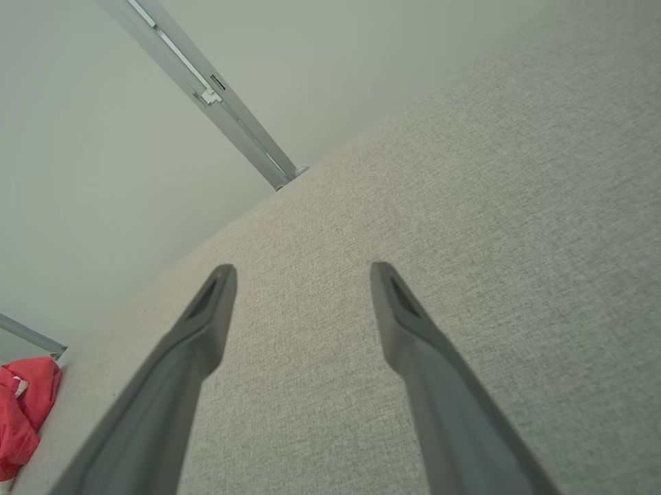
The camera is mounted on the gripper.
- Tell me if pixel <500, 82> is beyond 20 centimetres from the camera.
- yes
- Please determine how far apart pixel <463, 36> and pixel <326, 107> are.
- 28.0 centimetres
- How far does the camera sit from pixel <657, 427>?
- 13.0 centimetres
